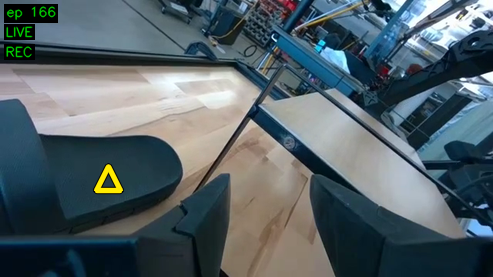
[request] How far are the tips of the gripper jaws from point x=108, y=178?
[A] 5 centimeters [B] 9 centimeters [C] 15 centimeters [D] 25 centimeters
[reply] C
